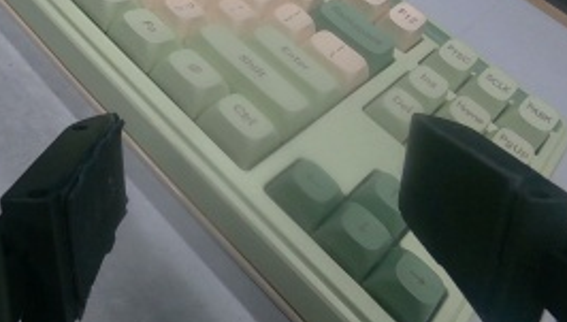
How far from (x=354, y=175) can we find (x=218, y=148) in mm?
46

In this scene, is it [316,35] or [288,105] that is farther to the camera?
[316,35]

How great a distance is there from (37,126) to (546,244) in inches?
5.48

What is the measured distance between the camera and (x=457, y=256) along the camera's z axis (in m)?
0.089

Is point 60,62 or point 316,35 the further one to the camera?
point 316,35

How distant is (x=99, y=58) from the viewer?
0.476 feet

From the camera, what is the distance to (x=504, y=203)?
3.06 inches

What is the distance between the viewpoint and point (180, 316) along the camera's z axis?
12.7 cm

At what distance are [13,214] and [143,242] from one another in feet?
0.246

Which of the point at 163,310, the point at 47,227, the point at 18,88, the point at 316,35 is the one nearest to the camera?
the point at 47,227

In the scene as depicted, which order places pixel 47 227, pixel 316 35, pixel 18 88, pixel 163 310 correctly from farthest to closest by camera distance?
pixel 316 35 → pixel 18 88 → pixel 163 310 → pixel 47 227

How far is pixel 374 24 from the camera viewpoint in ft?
0.678

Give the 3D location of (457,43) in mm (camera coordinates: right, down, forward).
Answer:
(73, -50, 203)

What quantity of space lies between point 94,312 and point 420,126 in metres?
0.093

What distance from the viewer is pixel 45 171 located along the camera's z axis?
2.74 inches

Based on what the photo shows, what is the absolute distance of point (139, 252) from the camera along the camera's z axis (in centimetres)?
13.3

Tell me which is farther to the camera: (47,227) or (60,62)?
(60,62)

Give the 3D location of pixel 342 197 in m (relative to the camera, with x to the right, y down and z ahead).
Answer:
(0.017, 0.011, 0.144)

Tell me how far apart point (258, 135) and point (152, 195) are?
40 millimetres

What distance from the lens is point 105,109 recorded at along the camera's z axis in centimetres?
15.2

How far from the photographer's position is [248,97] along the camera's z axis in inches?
6.01

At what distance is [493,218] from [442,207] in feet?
0.043

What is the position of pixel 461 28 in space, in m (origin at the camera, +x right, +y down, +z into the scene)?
(0.114, -0.086, 0.310)
